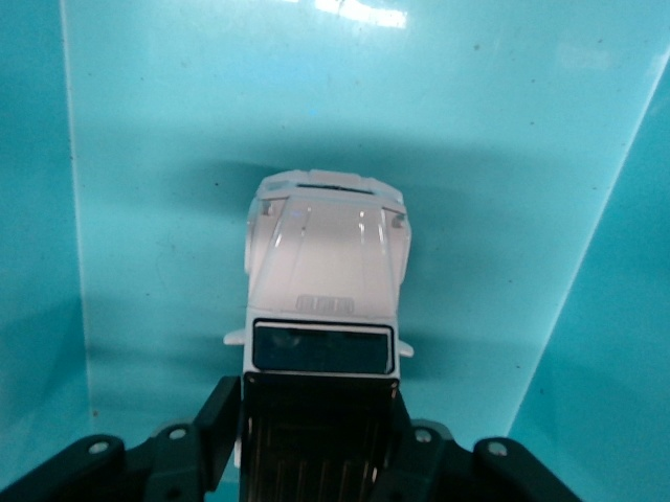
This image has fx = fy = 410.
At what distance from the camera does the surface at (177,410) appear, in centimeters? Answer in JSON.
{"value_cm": 20.5}
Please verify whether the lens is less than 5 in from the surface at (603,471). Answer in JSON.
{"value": false}
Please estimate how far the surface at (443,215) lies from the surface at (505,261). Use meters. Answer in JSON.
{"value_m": 0.037}
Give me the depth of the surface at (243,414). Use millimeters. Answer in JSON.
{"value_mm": 115}
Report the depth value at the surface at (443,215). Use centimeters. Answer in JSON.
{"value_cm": 17.0}
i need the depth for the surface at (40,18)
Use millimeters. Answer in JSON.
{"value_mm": 131}
